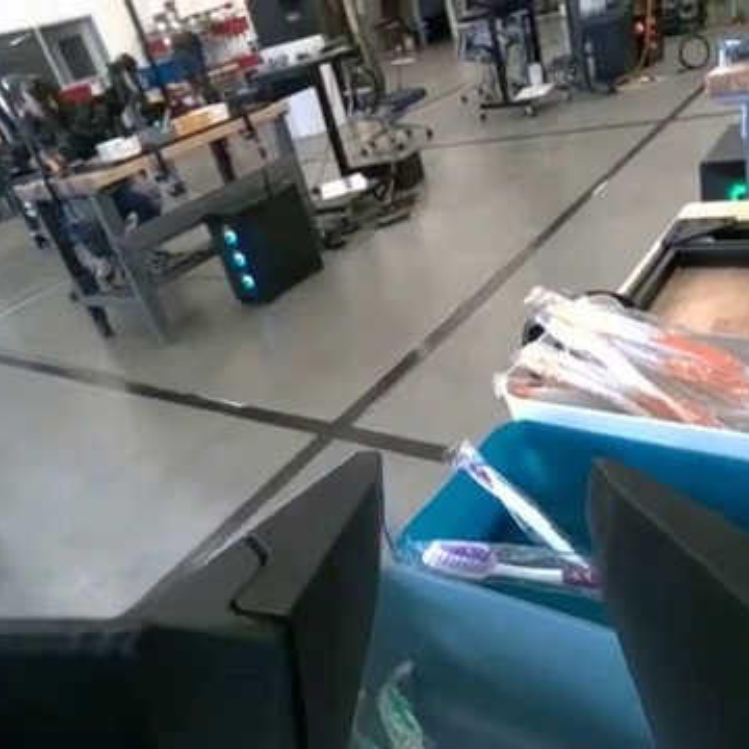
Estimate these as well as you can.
- Does the gripper undershoot the toothbrush at (x=462, y=560) with its fingertips when it advances 80 mm in its pointing direction?
- yes
- Looking at the photo, should the gripper move up or down to increase its distance from the toothbrush at (x=462, y=560)?
- up
